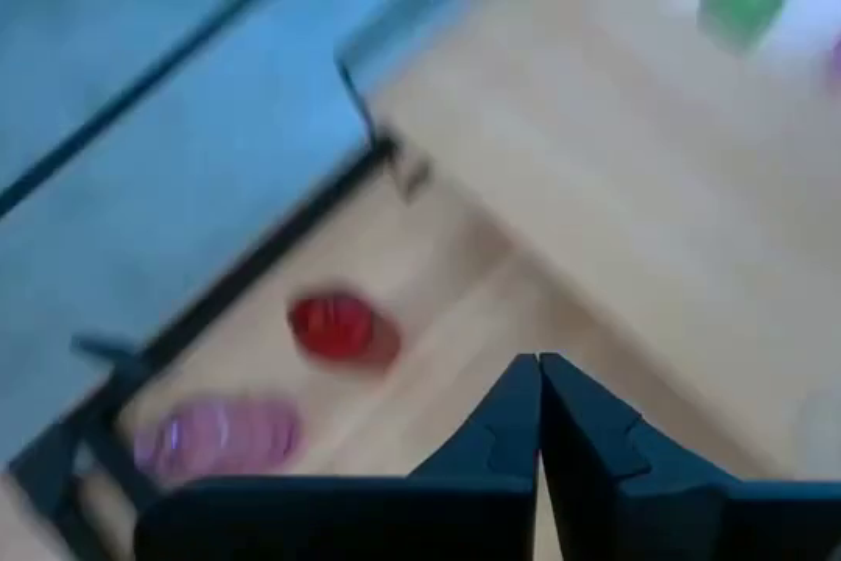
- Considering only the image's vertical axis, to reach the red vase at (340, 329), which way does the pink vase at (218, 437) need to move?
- up
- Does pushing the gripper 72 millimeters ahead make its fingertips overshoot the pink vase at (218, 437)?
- no
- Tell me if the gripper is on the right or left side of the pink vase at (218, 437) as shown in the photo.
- right
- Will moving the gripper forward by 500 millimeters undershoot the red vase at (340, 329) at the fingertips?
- no
